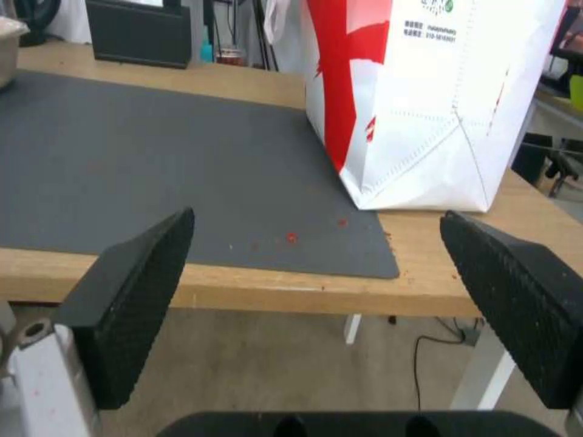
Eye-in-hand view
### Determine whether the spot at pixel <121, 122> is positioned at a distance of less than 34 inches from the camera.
yes

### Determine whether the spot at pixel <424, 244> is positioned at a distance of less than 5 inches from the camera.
no

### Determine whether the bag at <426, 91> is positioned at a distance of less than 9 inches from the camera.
no

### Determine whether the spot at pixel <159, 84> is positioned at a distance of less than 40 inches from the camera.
yes

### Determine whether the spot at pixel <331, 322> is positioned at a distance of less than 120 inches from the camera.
yes

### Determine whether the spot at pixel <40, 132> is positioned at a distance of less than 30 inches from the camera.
yes

